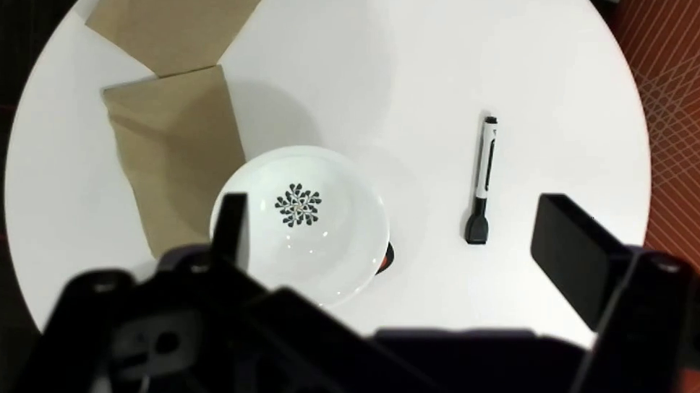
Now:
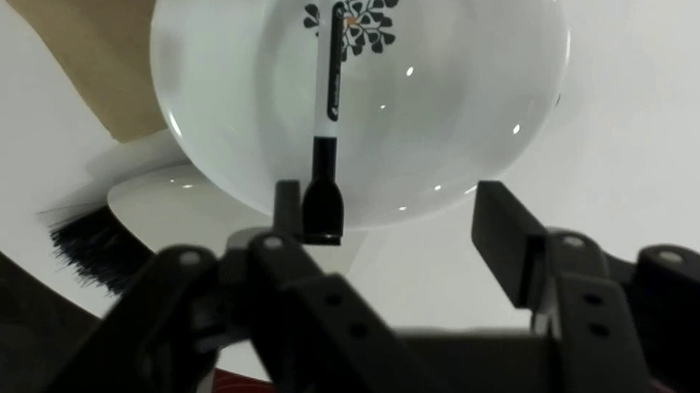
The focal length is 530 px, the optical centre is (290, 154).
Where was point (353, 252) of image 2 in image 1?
hidden
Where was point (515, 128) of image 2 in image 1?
[370, 263]
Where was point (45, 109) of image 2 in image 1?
[123, 233]
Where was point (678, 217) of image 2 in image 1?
hidden
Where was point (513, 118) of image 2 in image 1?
[370, 259]
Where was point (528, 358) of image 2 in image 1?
on the gripper
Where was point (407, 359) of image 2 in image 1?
on the gripper
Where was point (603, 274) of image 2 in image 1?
on the gripper
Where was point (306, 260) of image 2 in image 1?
on the gripper
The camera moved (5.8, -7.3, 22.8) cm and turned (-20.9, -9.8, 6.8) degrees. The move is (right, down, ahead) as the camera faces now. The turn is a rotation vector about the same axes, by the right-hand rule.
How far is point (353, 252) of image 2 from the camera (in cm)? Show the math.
In image 1: hidden, so can't triangulate
Depth by eye ≈ 32.4 cm
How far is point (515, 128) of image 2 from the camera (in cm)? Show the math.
In image 1: (370, 263)
Lens distortion: small
Corrected for the turn = (370, 263) rotated by (20.9, 9.8, -6.8) degrees = (468, 52)
Disparity in y = 52 - 128 = -76 px
Pixels from centre = 52 - 154 = -102 px
Depth = (focal length · move down - pixels from centre · move ahead) / disparity = (530 · (-7.3) - (-102) · 22.8) / (-76) = (-3869 - (-2325.6)) / (-76) = -1543.4 / (-76) = 20.3 cm
